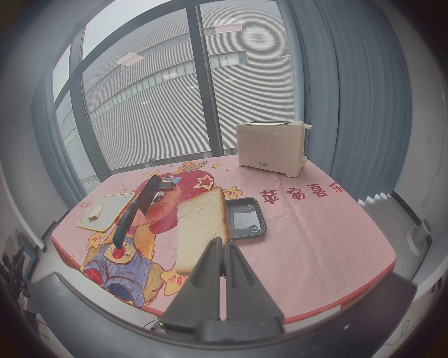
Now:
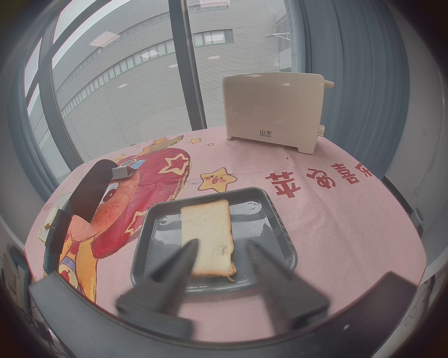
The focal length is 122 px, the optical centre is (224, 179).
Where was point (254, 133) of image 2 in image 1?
[257, 163]
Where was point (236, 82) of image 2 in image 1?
[245, 130]
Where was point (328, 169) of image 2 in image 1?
[304, 187]
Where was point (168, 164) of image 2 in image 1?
[199, 182]
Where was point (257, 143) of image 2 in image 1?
[259, 170]
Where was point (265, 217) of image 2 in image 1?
[254, 212]
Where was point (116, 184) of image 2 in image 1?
[162, 193]
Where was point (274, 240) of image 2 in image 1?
[257, 222]
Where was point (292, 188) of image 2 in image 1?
[273, 199]
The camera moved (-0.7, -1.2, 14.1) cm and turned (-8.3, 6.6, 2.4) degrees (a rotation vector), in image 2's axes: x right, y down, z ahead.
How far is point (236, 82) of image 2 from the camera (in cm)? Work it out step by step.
In image 1: (245, 130)
Lens distortion: too large to triangulate
Depth by eye ≈ 21.3 cm
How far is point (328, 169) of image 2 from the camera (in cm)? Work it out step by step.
In image 1: (304, 187)
Lens distortion: too large to triangulate
Depth by eye ≈ 18.2 cm
